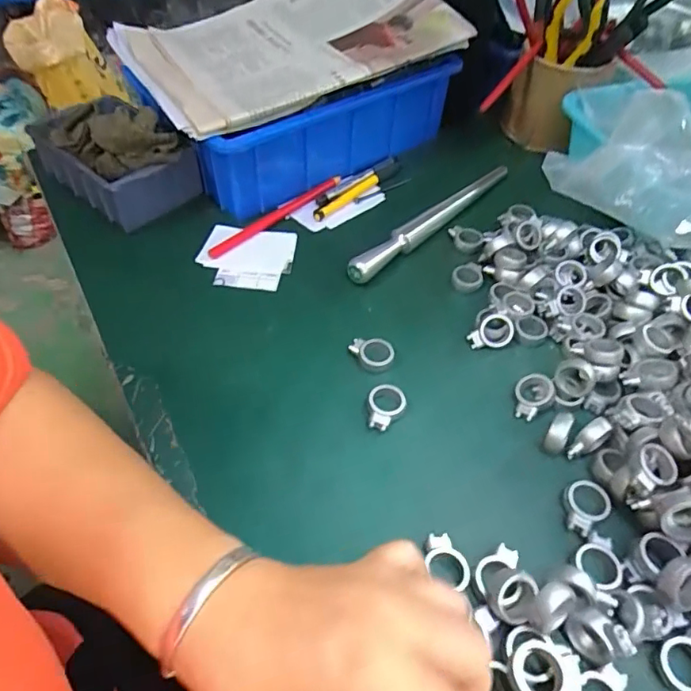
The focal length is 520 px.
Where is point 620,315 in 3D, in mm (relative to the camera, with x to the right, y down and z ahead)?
(210, -23, 395)

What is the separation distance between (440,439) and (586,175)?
249mm

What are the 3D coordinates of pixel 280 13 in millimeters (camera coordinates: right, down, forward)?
(-71, -362, 564)

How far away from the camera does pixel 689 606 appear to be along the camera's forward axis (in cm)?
27.5

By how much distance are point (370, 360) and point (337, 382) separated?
2.9cm

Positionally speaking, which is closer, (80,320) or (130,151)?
(130,151)

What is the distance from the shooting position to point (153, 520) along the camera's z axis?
0.772ft

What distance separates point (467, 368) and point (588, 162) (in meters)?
0.193

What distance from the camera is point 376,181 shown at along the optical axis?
53.6 cm

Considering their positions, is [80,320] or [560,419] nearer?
[560,419]

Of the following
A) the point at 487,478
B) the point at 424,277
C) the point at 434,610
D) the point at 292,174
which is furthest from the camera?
the point at 292,174

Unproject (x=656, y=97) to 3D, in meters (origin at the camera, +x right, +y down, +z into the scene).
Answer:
(0.252, -0.201, 0.420)

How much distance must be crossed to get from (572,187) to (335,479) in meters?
0.306

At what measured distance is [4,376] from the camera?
9.63 inches

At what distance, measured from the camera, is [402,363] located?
388 millimetres

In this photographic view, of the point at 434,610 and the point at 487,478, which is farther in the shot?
the point at 487,478

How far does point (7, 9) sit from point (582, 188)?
2703 millimetres

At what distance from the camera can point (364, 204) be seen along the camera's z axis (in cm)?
51.7

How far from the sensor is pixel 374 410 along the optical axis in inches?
13.82

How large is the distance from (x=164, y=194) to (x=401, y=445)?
1.015ft

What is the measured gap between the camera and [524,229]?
1.501 ft

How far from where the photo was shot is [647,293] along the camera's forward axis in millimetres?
399

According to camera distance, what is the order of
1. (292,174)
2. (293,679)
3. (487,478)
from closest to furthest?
1. (293,679)
2. (487,478)
3. (292,174)
